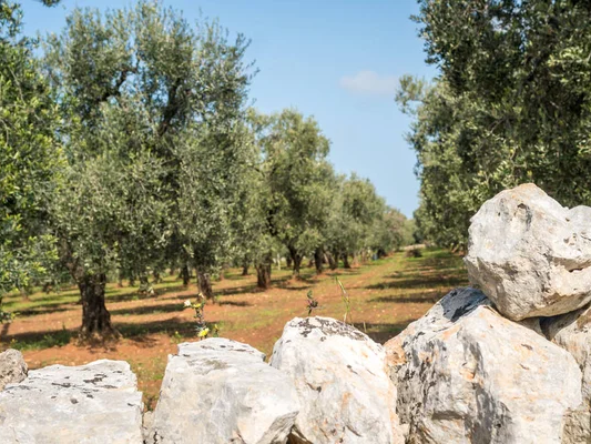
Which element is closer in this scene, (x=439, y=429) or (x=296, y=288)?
(x=439, y=429)

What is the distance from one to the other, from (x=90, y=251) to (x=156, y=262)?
2.88 meters

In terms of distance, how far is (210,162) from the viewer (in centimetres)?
2204

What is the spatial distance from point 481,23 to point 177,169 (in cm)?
1294

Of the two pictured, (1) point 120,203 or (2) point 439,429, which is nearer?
(2) point 439,429

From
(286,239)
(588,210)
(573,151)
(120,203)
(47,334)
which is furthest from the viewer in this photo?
(286,239)

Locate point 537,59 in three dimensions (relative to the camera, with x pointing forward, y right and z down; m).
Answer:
(14.54, 6.70, -4.50)

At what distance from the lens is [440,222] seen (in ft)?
130

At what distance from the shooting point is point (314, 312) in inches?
1054

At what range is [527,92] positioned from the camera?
14.9 m

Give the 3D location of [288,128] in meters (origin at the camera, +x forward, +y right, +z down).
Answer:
(50.36, -0.63, -8.93)

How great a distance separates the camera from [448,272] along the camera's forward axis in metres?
52.8

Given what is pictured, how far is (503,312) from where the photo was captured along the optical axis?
669 cm

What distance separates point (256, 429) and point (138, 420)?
138cm

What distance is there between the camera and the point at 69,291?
244 ft

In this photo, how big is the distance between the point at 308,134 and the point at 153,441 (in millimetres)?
44792

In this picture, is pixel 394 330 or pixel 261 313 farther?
pixel 261 313

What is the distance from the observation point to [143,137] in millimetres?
21930

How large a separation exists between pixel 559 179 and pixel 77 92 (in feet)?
63.2

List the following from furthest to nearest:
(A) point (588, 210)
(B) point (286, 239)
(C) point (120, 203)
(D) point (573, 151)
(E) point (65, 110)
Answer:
1. (B) point (286, 239)
2. (C) point (120, 203)
3. (E) point (65, 110)
4. (D) point (573, 151)
5. (A) point (588, 210)

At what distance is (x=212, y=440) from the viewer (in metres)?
5.55

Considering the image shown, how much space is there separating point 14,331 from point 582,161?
109ft

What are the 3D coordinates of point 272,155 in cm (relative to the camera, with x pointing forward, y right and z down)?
(4851, -213, -605)
